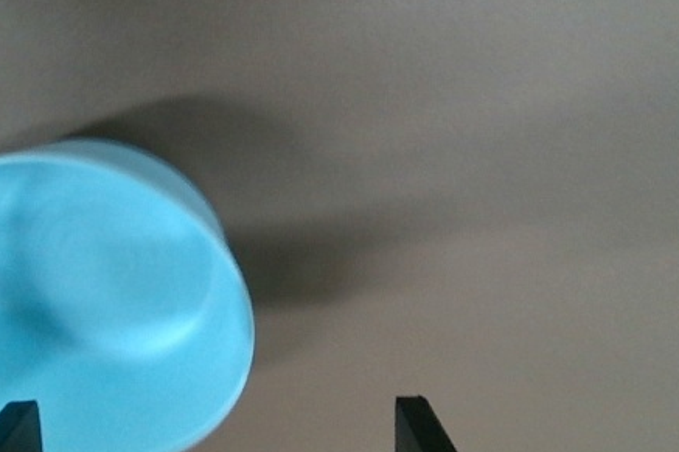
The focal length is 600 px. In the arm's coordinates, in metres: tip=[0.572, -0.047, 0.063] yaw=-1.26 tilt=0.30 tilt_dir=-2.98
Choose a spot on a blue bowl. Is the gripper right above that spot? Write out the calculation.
Blue bowl: pixel (61, 314)
Where the gripper would land: (232, 303)
Offset right in the picture ≈ -0.071 m
Offset up in the picture ≈ -0.020 m
Picture right, in the arm's axes = (cos(yaw), sin(yaw)) = (cos(-1.26), sin(-1.26)) = (0.306, -0.952)
Picture up, in the arm's axes = (-sin(yaw), cos(yaw)) = (0.952, 0.306)
Move = offset right * picture right + offset up * picture up = -0.071 * (0.306, -0.952) + (-0.020) * (0.952, 0.306) = (-0.041, 0.061) m
New position = tip + move = (0.572, -0.047) + (-0.041, 0.061) = (0.531, 0.014) m
Distance to move = sqrt((-0.041)^2 + 0.061^2) = 0.073 m
Lined up (within 0.02 m)? 0.073 >= 0.02, so no
